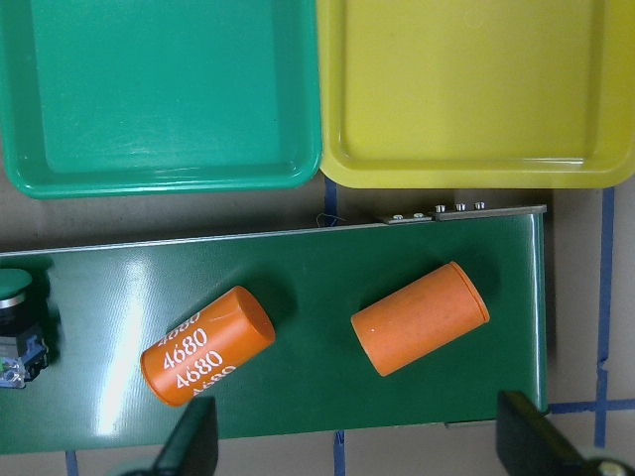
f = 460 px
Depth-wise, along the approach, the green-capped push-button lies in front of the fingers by 6.6 inches.
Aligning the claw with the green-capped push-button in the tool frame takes 9.0 inches left and 0.5 inches up.
